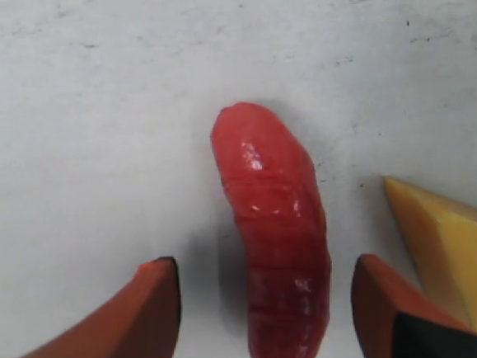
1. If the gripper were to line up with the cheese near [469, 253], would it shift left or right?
Right.
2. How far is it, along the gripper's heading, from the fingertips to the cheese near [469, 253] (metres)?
0.011 metres in the pointing direction.
